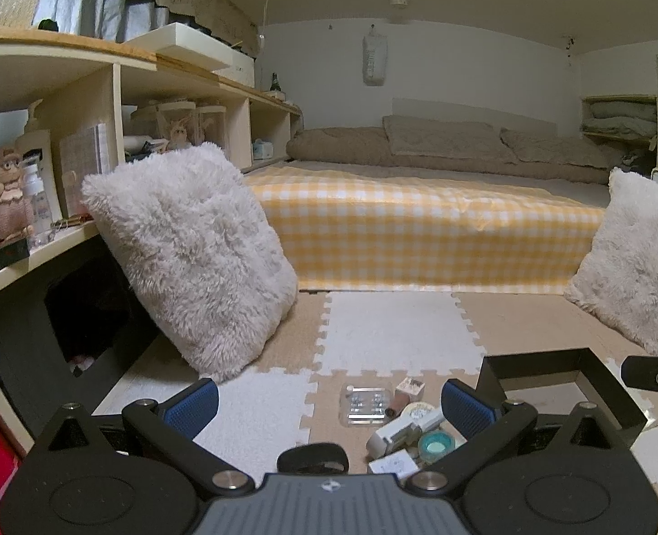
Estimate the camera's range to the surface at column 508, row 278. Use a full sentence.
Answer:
The surface at column 508, row 278 lies at roughly 728 millimetres from the camera.
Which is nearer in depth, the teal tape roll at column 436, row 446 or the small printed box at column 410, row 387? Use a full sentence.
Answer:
Of the teal tape roll at column 436, row 446 and the small printed box at column 410, row 387, the one in front from the camera's view is the teal tape roll.
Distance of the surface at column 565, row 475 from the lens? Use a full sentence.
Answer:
The camera sees the surface at column 565, row 475 at a depth of 48 millimetres.
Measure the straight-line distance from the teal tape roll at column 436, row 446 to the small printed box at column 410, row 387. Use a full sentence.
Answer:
The distance from the teal tape roll at column 436, row 446 to the small printed box at column 410, row 387 is 106 millimetres.
